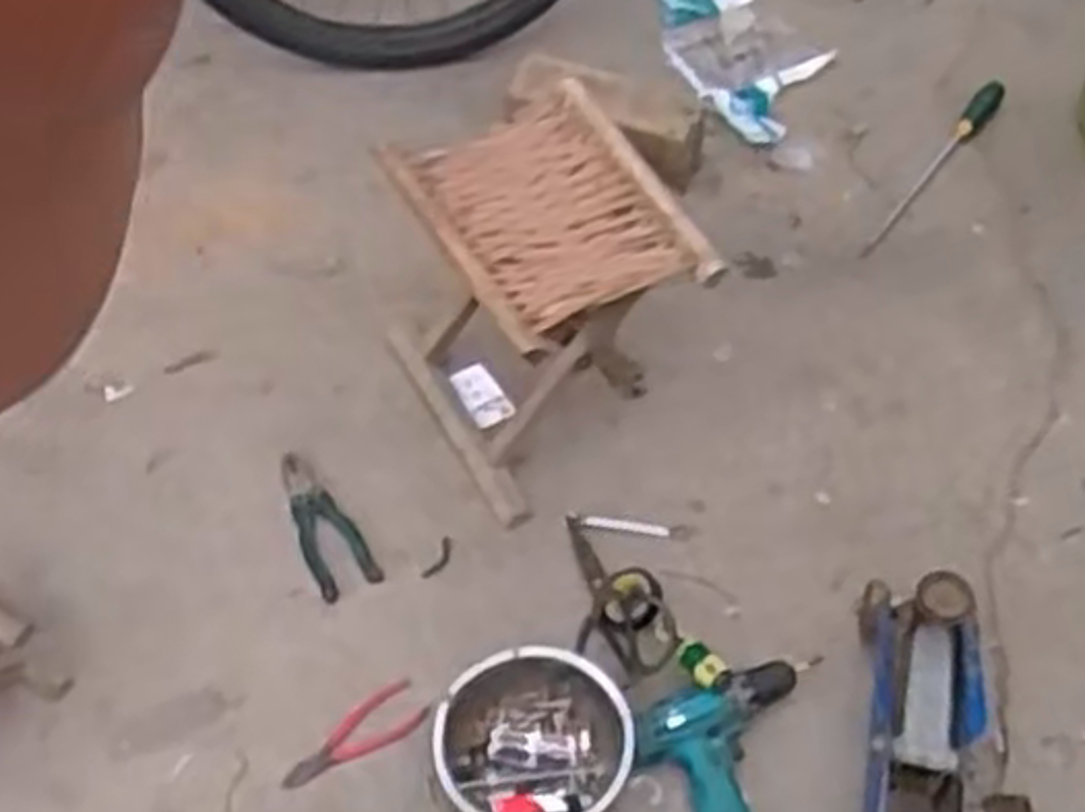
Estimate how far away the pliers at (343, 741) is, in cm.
141.0
